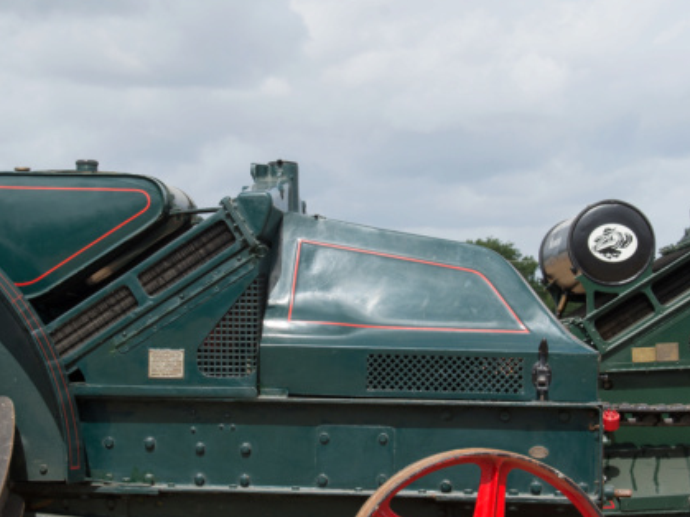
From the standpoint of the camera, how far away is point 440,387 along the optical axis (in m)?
4.30

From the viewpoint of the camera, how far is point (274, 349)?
4.23 meters

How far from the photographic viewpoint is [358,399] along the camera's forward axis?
13.8 feet

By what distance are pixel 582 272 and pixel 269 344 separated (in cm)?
550

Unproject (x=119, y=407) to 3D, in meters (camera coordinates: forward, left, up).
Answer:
(4.21, 0.88, -0.58)

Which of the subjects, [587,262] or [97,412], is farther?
[587,262]

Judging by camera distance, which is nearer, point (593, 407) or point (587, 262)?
point (593, 407)

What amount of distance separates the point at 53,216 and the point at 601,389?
5799mm

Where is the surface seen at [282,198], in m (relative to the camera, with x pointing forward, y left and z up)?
(4.82, 0.28, 0.26)

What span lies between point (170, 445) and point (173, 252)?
30.3 inches

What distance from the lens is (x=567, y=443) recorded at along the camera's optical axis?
14.1ft

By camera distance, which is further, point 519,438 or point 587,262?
point 587,262

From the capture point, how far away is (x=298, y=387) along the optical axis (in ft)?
13.8

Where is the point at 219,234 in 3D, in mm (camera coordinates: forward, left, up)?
(4402, 504, 94)

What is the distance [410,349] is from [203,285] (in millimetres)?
855

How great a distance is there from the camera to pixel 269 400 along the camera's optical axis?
420 centimetres

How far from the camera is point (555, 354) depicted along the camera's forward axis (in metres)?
4.33

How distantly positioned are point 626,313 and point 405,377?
547cm

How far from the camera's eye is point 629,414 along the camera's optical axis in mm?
8588

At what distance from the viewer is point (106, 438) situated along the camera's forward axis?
4.19 m

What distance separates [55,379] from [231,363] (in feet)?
2.26
